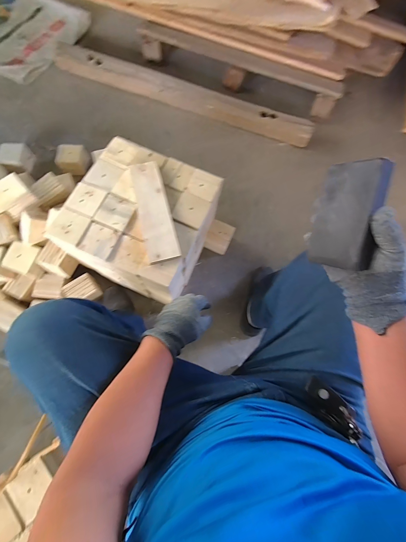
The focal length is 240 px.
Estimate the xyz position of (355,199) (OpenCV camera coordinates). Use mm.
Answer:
(201, -94, 317)

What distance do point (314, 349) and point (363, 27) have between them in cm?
113.1

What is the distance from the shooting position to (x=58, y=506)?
0.244 meters

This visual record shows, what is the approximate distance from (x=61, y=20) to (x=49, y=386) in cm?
178.6

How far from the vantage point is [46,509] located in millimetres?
242

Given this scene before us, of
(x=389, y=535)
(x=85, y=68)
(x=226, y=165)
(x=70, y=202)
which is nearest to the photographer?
(x=389, y=535)

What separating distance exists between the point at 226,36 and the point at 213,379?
1.312m

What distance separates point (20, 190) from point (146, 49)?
3.072 ft

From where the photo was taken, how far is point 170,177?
70.3 cm

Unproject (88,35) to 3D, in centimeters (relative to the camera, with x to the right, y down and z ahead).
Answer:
(-58.1, -119.1, 122.5)

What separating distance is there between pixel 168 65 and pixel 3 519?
1781 mm

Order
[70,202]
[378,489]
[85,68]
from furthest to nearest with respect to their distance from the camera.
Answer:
[85,68]
[70,202]
[378,489]

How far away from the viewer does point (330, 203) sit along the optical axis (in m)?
0.350

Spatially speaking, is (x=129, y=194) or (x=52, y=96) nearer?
(x=129, y=194)

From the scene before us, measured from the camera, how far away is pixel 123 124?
3.743 feet

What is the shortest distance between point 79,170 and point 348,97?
1.327 metres

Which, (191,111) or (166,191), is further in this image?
(191,111)

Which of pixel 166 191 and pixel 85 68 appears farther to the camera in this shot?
pixel 85 68

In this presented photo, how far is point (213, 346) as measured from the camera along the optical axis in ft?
2.817

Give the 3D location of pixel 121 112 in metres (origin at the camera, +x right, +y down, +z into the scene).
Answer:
(-0.390, -0.754, 1.154)

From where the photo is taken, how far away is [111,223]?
64.6 centimetres

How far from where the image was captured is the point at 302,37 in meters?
0.910

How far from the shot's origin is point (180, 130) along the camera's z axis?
1.086 metres
